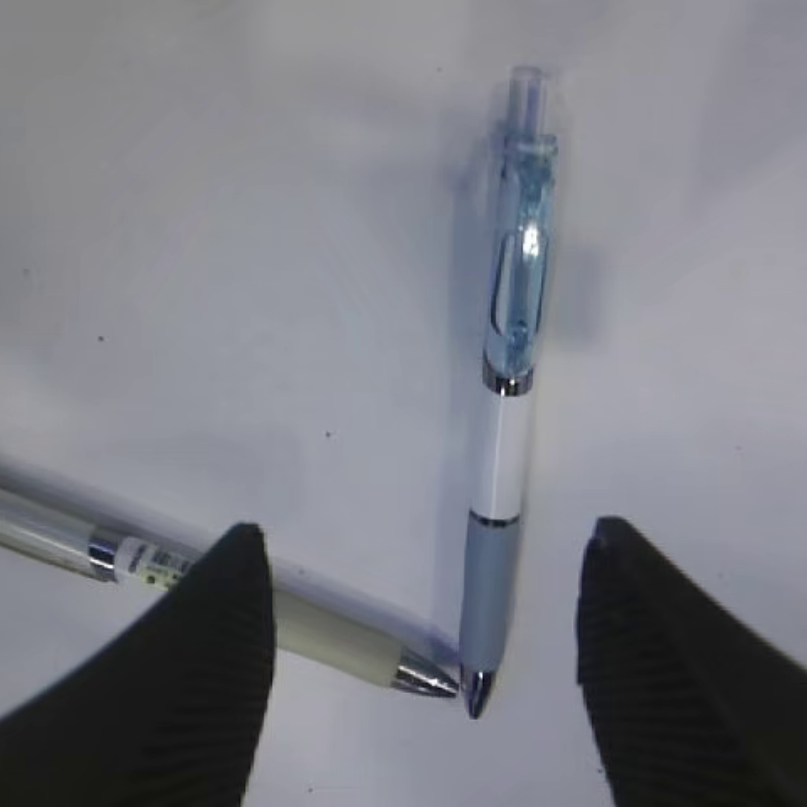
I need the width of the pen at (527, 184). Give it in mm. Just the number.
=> 11
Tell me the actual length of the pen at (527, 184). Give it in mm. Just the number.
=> 152
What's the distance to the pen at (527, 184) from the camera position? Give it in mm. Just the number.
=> 167
